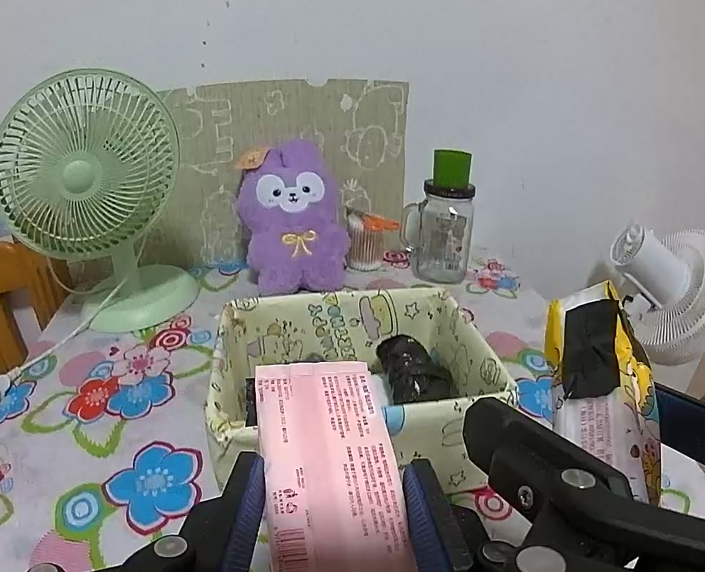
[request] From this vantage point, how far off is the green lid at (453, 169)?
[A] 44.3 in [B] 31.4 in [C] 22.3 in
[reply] C
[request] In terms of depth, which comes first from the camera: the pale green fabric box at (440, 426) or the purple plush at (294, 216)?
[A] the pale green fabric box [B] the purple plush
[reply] A
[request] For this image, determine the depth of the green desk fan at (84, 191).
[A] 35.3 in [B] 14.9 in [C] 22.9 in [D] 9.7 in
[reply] B
